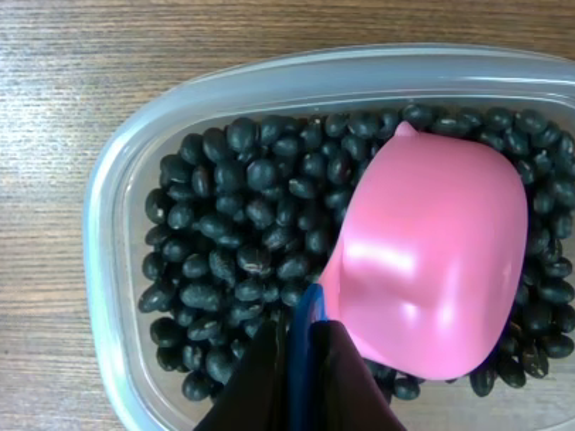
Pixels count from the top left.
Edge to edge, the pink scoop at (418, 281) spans 5.2 cm.
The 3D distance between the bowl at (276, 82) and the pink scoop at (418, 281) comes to 6.4 cm.
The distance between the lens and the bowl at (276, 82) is 11.7 cm.
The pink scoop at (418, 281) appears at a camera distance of 12.1 cm.
